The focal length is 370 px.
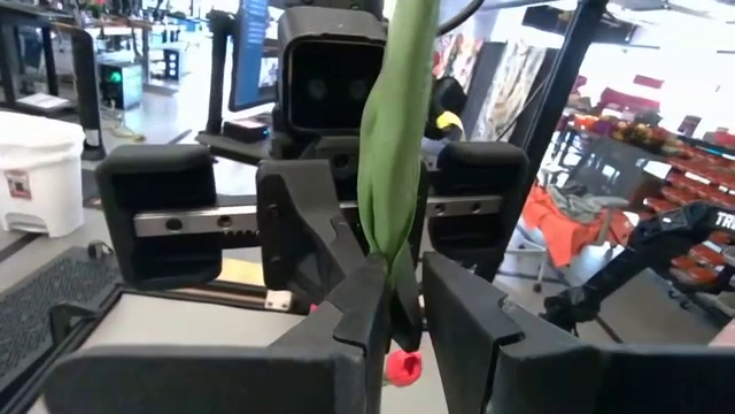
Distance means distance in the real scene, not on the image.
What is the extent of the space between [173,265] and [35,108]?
14.154 ft

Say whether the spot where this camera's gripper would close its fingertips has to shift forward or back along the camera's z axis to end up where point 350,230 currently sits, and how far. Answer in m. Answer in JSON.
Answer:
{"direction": "forward", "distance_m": 0.024}

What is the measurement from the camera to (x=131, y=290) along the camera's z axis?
0.72 meters

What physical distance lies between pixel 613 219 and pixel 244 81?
8.510 ft

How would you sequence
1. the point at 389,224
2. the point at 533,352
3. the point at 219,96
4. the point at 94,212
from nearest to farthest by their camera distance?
the point at 533,352, the point at 389,224, the point at 219,96, the point at 94,212

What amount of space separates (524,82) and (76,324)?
4.36 meters

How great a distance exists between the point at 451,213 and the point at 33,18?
4.13m

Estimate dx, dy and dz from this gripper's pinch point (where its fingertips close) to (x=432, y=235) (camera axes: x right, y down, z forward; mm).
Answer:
(22, -7, 82)

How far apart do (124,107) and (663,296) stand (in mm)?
5523

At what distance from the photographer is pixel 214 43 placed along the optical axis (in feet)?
3.72

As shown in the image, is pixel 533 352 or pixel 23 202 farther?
pixel 23 202

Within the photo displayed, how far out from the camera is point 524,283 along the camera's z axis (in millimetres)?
2811

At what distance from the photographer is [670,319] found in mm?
2783

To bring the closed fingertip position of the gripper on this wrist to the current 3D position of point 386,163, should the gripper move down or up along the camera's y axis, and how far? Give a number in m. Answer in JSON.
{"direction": "up", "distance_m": 0.031}

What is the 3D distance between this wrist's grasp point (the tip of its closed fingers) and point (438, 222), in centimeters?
8.5

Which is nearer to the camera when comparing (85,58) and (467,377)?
(467,377)

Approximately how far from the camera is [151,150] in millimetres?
138

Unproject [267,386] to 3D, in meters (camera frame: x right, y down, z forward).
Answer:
(-0.010, 0.017, 0.035)

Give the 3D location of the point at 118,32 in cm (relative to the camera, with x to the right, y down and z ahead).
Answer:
(-278.1, -196.4, 406.6)

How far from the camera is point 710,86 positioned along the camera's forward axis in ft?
12.17

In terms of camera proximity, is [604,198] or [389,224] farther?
[604,198]

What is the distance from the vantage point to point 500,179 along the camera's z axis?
0.19 meters

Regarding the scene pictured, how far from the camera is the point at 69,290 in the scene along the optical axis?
1053 mm

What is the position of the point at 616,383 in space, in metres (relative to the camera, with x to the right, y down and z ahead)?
(0.023, 0.016, 0.035)

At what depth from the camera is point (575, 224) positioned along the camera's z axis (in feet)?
8.24

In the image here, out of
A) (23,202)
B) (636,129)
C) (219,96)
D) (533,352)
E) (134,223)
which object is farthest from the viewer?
(636,129)

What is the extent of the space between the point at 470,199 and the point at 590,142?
159.32 inches
